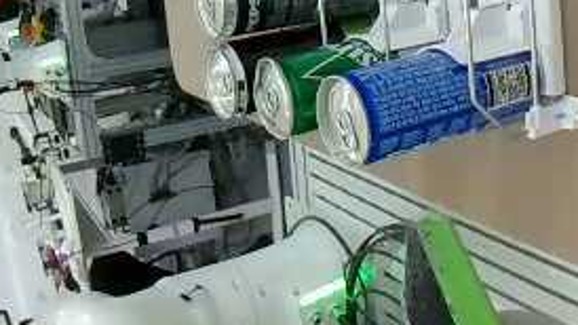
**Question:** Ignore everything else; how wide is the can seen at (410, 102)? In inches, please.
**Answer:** 1.9 inches

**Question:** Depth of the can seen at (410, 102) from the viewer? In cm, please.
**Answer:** 39.9 centimeters

